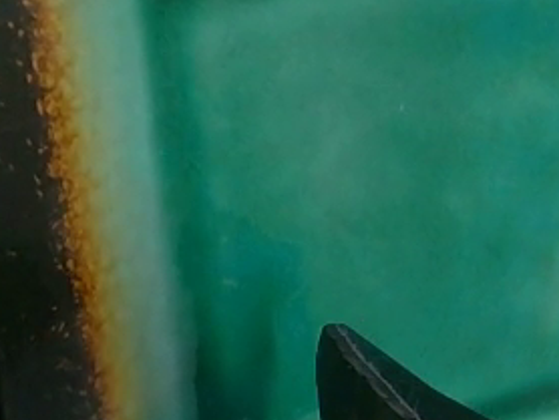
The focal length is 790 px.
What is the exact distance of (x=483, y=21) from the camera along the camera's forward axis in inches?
7.11

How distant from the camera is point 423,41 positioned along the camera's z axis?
17.6cm

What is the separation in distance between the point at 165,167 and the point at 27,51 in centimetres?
3.6

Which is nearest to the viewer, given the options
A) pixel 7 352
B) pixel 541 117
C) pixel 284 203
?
pixel 7 352

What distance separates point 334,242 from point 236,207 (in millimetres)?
26

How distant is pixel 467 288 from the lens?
0.647 ft

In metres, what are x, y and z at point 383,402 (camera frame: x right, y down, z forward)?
(0.013, 0.025, 0.102)

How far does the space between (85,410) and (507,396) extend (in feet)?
0.36

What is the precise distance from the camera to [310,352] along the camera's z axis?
183 millimetres

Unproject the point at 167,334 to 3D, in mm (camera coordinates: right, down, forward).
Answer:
(-24, 26, 164)

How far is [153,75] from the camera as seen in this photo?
151 millimetres

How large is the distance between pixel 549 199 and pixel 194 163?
3.61 inches

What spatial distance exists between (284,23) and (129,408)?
3.37 inches

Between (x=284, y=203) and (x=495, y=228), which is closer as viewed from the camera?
(x=284, y=203)

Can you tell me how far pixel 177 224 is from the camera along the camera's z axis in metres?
0.16

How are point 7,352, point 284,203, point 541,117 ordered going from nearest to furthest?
1. point 7,352
2. point 284,203
3. point 541,117

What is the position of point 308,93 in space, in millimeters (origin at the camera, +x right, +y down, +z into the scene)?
(6, -24, 168)

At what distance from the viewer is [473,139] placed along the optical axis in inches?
7.40

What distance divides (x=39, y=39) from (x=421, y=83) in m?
0.08

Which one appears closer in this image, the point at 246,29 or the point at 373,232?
the point at 246,29

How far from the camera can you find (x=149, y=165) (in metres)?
0.15

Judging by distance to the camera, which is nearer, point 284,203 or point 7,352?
point 7,352

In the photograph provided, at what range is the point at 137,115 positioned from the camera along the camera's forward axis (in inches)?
5.96
